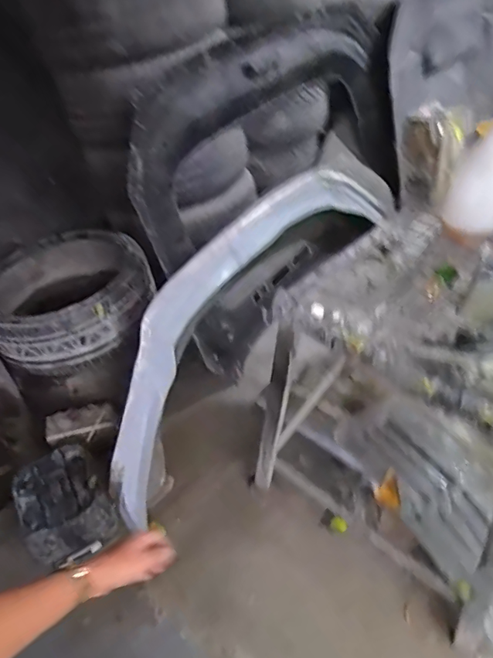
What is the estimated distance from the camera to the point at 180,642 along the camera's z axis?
4.301 feet

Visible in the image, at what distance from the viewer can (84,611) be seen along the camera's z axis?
4.455 ft

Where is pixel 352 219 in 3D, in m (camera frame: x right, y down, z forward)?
(0.513, -0.527, 2.310)

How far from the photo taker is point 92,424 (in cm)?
171.6

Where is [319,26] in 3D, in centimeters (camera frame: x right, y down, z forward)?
(31.7, -131.1, 212.9)

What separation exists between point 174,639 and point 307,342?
113.8 centimetres

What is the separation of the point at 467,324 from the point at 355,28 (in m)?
2.05

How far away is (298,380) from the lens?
187.4 centimetres

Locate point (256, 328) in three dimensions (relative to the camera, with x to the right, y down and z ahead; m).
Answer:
(0.047, -0.001, 2.135)

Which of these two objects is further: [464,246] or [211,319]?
[211,319]

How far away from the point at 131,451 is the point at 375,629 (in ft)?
2.81

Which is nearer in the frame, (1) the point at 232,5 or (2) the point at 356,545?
(2) the point at 356,545

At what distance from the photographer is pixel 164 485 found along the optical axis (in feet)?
5.30

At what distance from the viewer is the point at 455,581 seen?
1.21 m

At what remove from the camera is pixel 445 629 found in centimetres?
123.5

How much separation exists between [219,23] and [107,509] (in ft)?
6.17

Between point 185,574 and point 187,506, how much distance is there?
0.22 metres

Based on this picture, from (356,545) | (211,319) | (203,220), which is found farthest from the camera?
(203,220)

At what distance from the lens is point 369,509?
1.45m

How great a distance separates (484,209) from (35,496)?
5.102ft

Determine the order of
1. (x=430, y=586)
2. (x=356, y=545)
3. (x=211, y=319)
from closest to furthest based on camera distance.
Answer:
(x=430, y=586), (x=356, y=545), (x=211, y=319)

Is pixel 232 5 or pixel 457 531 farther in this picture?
pixel 232 5

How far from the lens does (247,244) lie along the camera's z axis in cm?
167.2
